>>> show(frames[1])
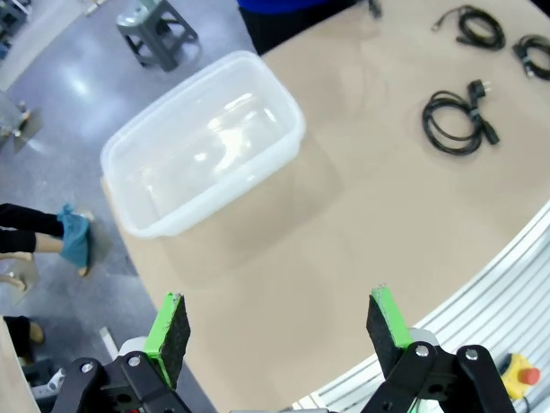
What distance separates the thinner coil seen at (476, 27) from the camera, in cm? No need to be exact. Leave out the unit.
58
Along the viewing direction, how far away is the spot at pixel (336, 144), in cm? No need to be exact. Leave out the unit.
57
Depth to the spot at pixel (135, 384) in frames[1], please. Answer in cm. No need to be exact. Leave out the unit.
8
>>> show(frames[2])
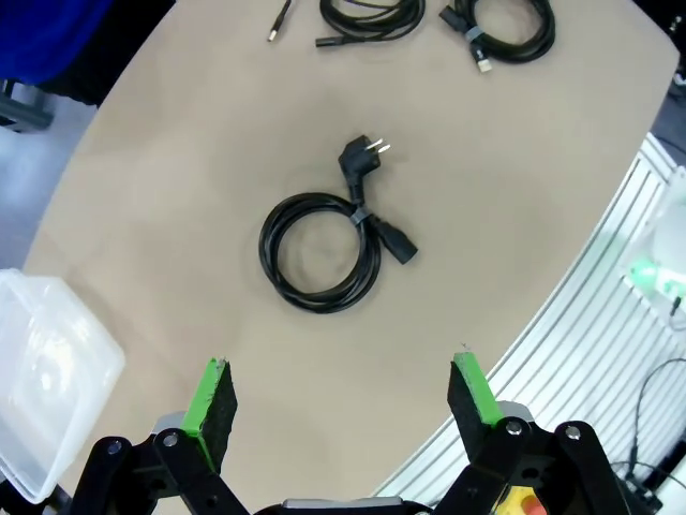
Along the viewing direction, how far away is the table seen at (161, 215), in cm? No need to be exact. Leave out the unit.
43
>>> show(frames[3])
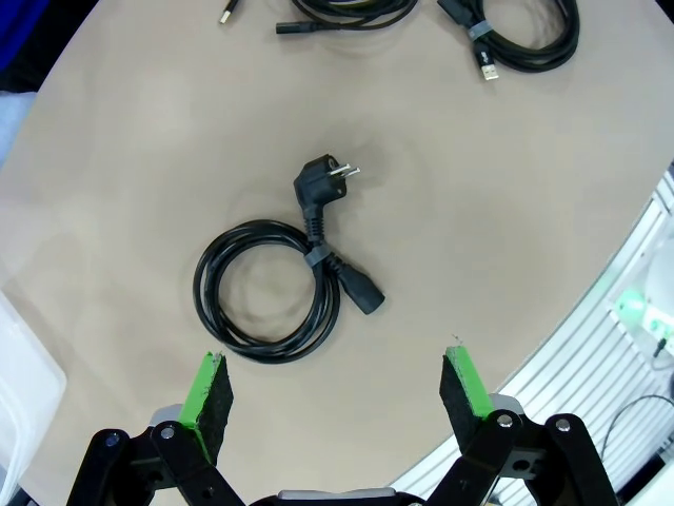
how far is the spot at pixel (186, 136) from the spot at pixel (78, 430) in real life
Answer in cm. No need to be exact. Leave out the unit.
40
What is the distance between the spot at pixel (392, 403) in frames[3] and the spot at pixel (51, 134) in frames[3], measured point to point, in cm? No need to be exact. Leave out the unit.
47
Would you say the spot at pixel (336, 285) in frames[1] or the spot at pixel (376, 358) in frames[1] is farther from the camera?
spot at pixel (376, 358) in frames[1]
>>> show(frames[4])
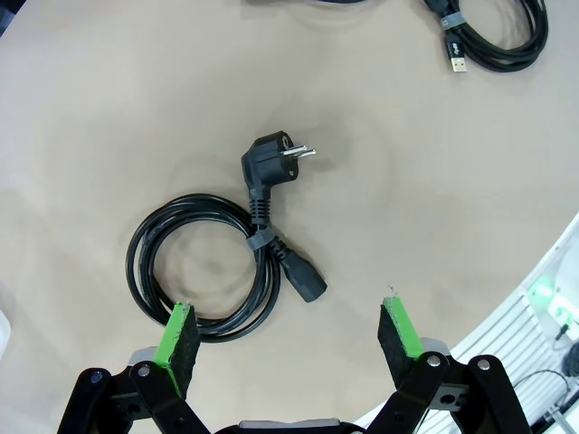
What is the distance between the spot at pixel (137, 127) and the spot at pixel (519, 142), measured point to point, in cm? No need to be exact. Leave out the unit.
35
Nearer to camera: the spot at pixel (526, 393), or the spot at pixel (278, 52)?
spot at pixel (278, 52)
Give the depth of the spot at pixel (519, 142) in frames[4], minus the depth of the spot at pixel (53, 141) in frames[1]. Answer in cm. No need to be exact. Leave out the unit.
-173
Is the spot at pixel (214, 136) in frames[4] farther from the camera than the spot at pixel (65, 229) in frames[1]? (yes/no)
No
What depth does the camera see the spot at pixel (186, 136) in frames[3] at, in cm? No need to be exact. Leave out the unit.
32
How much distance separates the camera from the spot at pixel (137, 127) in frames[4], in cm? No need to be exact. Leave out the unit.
25
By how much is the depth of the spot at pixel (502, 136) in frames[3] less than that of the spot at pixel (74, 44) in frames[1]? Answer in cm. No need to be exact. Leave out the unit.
194
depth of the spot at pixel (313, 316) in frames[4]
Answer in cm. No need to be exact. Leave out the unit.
28
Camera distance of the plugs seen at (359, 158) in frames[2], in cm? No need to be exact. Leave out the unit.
37
